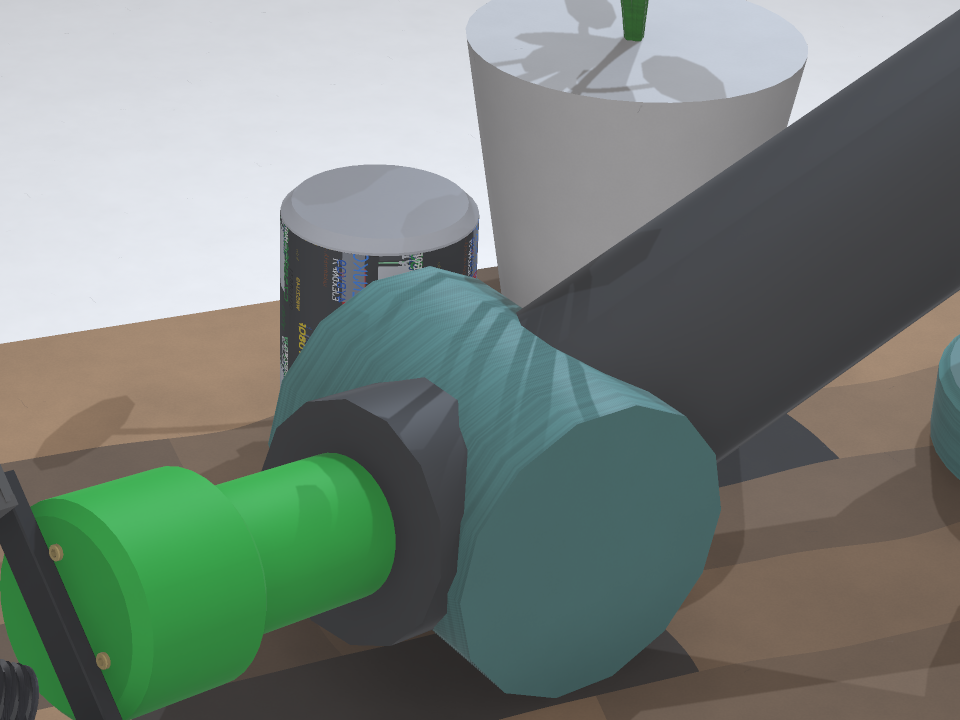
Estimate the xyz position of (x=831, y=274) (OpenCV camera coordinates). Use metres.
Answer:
(0.119, -0.029, 0.804)

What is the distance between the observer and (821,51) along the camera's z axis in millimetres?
3514

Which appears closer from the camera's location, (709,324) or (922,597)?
(709,324)

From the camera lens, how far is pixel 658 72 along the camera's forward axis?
958 millimetres

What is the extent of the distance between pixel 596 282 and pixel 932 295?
12.0cm

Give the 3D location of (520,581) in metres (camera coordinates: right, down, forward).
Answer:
(0.013, 0.071, 0.762)

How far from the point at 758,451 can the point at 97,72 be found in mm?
2503

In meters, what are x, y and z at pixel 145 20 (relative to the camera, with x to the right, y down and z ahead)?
(-0.495, -0.502, 3.514)

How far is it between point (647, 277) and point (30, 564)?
23.8cm

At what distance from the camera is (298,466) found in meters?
0.748

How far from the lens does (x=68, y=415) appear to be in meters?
0.953

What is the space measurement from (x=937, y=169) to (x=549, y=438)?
176mm

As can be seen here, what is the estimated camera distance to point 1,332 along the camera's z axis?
2642 mm

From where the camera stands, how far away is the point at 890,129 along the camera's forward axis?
0.819 metres

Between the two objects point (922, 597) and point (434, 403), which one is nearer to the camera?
point (434, 403)

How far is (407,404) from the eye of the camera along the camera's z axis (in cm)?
76.3

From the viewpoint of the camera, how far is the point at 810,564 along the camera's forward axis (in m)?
0.879

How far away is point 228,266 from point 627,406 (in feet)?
6.833

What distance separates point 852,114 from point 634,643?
0.199 meters

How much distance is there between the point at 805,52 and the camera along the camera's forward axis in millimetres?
984
